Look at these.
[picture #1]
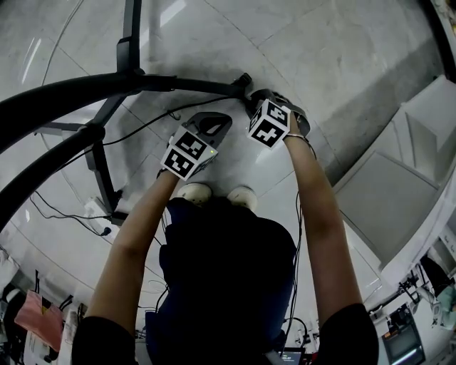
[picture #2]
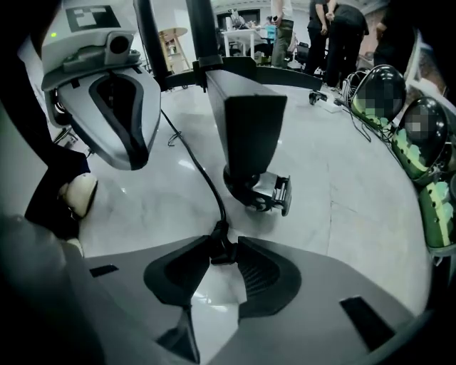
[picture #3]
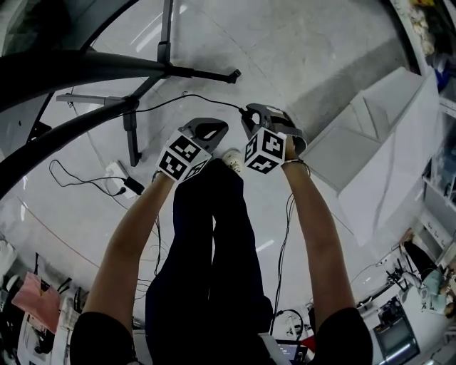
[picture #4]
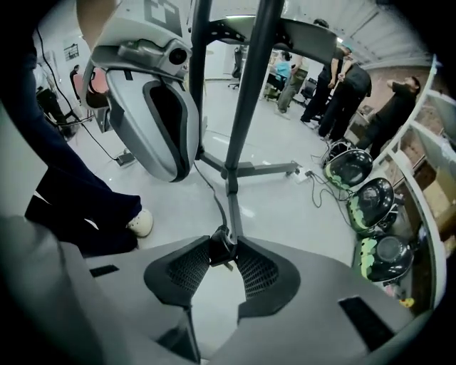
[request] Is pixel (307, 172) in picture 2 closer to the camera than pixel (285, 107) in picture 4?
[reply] yes
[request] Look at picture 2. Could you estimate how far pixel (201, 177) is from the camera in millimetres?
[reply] 165
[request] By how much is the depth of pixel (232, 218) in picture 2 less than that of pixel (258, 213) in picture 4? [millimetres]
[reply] 362
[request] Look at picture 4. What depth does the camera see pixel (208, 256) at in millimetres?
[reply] 101
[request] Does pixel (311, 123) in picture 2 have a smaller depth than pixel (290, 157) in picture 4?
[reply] yes
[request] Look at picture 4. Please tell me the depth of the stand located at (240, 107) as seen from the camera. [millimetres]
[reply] 245
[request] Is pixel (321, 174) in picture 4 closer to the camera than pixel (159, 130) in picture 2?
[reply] no
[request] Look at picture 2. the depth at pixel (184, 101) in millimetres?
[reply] 366
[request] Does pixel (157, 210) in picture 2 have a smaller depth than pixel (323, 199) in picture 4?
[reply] yes
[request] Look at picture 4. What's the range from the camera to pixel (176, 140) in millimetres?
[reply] 82
